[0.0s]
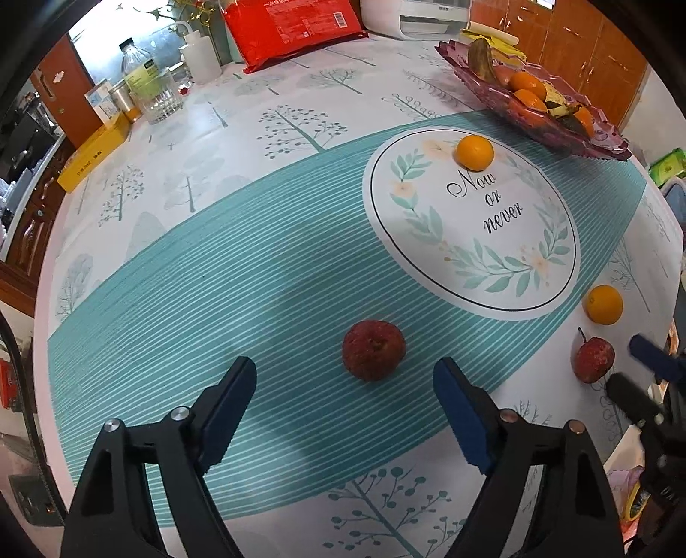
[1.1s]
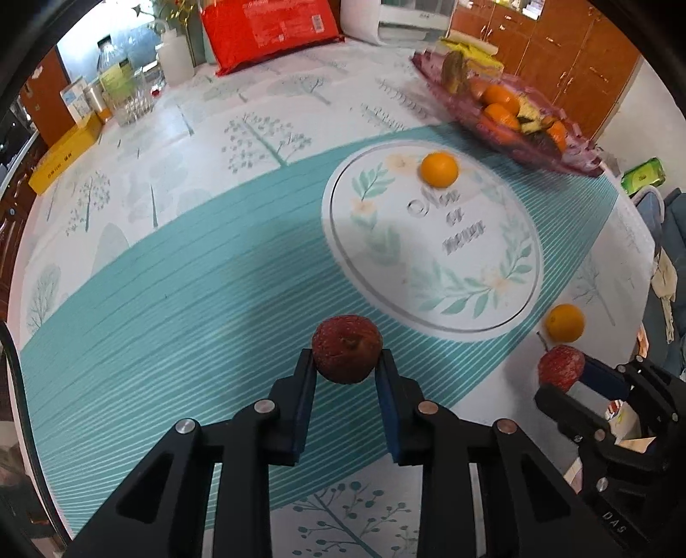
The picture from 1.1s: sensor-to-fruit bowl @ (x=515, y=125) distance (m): 0.178
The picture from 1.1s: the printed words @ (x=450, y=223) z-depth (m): 0.198
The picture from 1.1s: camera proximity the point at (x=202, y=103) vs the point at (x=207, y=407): point at (x=207, y=407)
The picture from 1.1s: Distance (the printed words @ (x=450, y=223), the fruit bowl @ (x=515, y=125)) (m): 0.136
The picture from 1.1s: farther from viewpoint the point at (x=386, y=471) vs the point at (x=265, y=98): point at (x=265, y=98)
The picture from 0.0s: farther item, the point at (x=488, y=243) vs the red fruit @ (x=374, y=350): point at (x=488, y=243)
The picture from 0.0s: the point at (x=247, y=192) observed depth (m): 0.203
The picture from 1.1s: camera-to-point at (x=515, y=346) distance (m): 0.160
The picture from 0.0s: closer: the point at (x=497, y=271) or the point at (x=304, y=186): point at (x=497, y=271)
